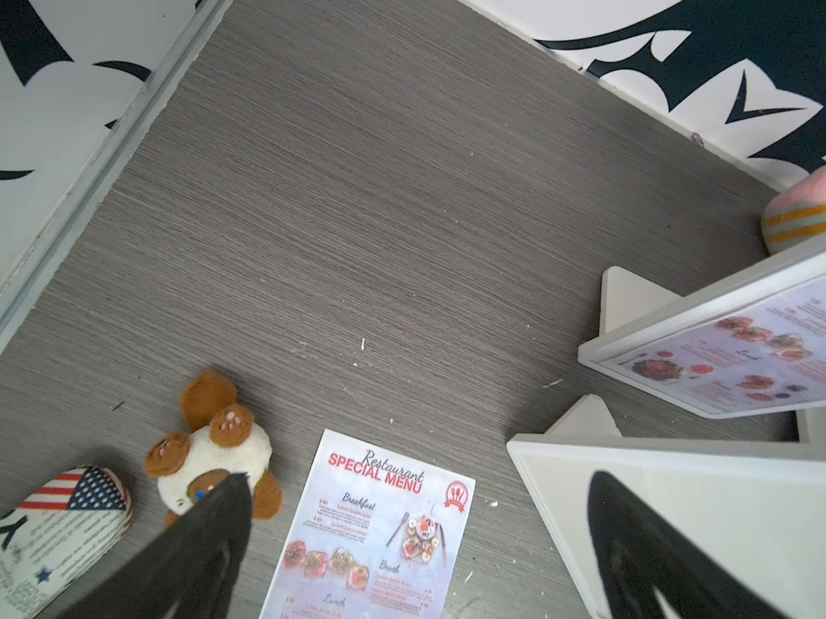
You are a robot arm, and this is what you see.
Find the distance between the white dim sum menu seen at x=367, y=562 and the camera. Give it in mm. Use a full sentence.
=> The depth at the white dim sum menu seen at x=367, y=562 is 275 millimetres.
What's the along-axis gap between the gripper tips and the plush toy seen at x=191, y=460 in mm? Use a full sentence.
=> Counting only the direction the gripper points, the plush toy seen at x=191, y=460 is ahead of the jaw tips by 101 millimetres.
My fingers vs the white dim sum menu seen at x=367, y=562: how far apart, left to right in mm? Use a full sentence.
=> The side offset from the fingertips to the white dim sum menu seen at x=367, y=562 works out to 36 millimetres to the left.
distance left right from fingers to the plush toy seen at x=191, y=460 in mm? Use a full sentence.
=> Relative to the jaws, the side-to-side position of the plush toy seen at x=191, y=460 is 151 millimetres to the left.
